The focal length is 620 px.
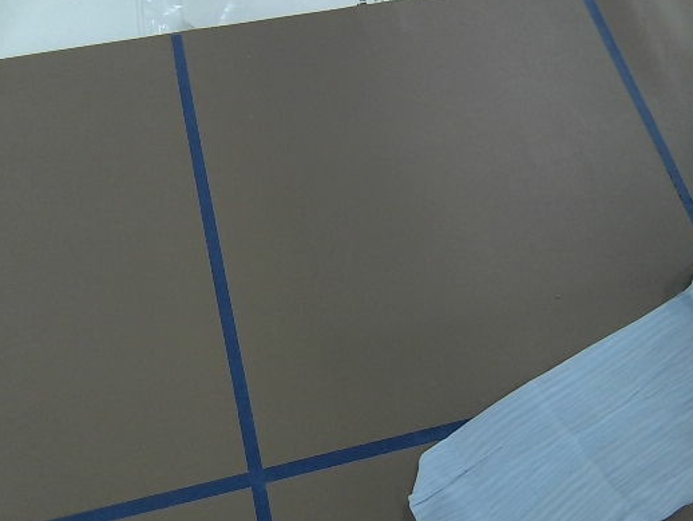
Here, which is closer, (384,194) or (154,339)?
(154,339)

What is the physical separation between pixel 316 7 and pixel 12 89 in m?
0.341

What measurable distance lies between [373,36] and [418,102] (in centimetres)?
8.1

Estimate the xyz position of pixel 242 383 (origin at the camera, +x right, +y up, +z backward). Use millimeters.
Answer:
(-77, -91, -457)

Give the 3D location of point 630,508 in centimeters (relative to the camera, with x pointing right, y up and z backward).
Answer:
(20.2, -17.6, -43.8)

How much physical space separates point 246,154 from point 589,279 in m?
0.302

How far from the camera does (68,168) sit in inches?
20.38

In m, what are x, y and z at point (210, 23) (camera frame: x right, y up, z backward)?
(-0.152, 0.264, -0.705)

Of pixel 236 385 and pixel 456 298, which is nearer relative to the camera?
pixel 236 385

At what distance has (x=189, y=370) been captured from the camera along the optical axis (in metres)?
0.458

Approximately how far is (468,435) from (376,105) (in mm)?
295

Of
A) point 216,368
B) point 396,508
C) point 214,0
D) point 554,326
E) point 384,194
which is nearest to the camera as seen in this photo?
point 396,508

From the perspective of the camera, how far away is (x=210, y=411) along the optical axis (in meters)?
0.447

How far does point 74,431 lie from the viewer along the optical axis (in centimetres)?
43.6

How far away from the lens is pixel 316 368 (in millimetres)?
465

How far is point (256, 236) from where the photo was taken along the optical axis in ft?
1.655

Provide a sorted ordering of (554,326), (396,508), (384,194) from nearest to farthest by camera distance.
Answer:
(396,508) → (554,326) → (384,194)

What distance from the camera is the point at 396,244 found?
509 millimetres

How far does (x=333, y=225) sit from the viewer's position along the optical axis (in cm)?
51.2

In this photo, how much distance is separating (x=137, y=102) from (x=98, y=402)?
10.28 inches

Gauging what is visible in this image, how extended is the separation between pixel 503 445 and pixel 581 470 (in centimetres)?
5.8

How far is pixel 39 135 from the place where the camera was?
528 mm

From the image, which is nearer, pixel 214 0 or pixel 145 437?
pixel 145 437
